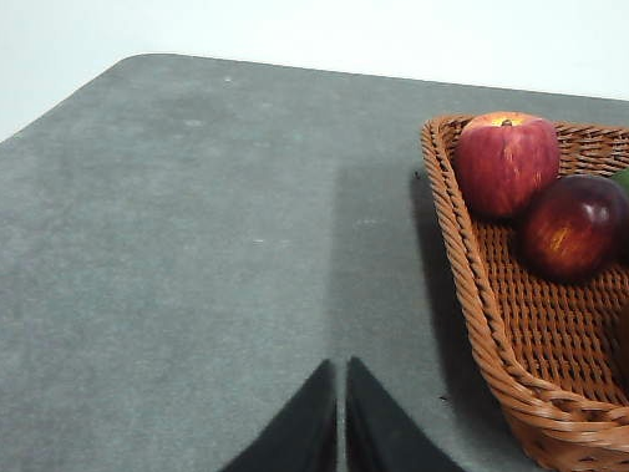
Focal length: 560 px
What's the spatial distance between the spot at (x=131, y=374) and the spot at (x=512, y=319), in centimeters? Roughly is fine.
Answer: 20 cm
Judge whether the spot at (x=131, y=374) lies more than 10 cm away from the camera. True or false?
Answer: true
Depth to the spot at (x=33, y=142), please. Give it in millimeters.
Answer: 473 mm
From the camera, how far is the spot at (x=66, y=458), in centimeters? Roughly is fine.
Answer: 23 cm
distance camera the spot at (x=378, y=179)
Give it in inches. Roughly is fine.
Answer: 18 in
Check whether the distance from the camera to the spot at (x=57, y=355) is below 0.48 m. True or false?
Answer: true
